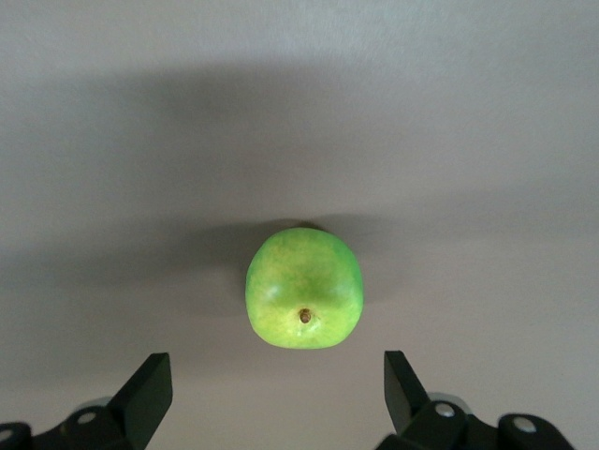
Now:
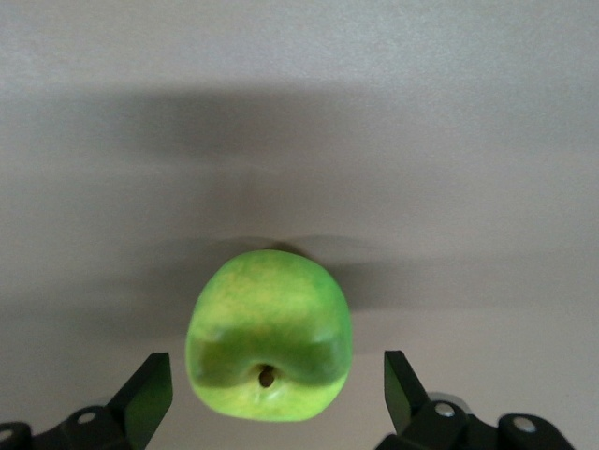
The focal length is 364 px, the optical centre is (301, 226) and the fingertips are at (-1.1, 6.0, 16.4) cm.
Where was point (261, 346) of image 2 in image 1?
[302, 293]
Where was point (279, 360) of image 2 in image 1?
[314, 302]
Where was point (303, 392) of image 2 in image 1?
[332, 324]
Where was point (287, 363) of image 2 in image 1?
[320, 304]
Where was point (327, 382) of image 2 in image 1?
[347, 316]
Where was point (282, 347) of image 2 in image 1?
[316, 293]
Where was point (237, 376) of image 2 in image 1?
[285, 316]
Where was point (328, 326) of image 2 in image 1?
[346, 278]
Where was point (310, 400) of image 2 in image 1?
[337, 330]
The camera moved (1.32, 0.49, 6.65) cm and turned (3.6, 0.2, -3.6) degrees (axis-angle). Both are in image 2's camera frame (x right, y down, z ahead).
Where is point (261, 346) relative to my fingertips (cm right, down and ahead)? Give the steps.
In image 1: (302, 293)
Lens distortion: small
Corrected for the turn = (302, 293) rotated by (-3.6, -0.2, 3.6) degrees = (296, 317)
Disparity in x = 296 - 261 = 35 px
Pixels from centre = 296 - 301 = -5 px
Depth = (focal length × move right - pixels from centre × move ahead) / disparity = (364 × 1.32 - (-5) × 6.65) / 35 = (480.48 - (-33.25)) / 35 = 513.73 / 35 = 14.7 cm
Right of the camera = (x - centre x) × depth / focal length = (261 - 301) × 14.7 / 364 = -1.6 cm
Down from the camera = (y - centre y) × depth / focal length = (346 - 226) × 14.7 / 364 = 4.8 cm
From the fingertips = (right, down, depth) - fingertips = (-1.6, 4.8, 14.7) - (-1.1, 6.0, 16.4) = (-0.5, -1.2, -1.7) cm
Would the fingertips close on that exact spot? maybe
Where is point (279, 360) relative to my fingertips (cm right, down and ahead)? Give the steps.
In image 1: (314, 302)
Lens distortion: small
Corrected for the turn = (314, 302) rotated by (-3.6, -0.2, 3.6) degrees = (307, 327)
Disparity in y = 327 - 360 = -33 px
Pixels from centre = 327 - 226 = 101 px
Depth = (focal length × move down - pixels from centre × move ahead) / disparity = (364 × 0.49 - 101 × 6.65) / (-33) = (178.36 - 671.65) / (-33) = -493.29 / (-33) = 14.9 cm
Right of the camera = (x - centre x) × depth / focal length = (279 - 301) × 14.9 / 364 = -0.9 cm
Down from the camera = (y - centre y) × depth / focal length = (360 - 226) × 14.9 / 364 = 5.5 cm
From the fingertips = (right, down, depth) - fingertips = (-0.9, 5.5, 14.9) - (-1.1, 6.0, 16.4) = (0.2, -0.5, -1.5) cm
Would the fingertips close on that exact spot? yes
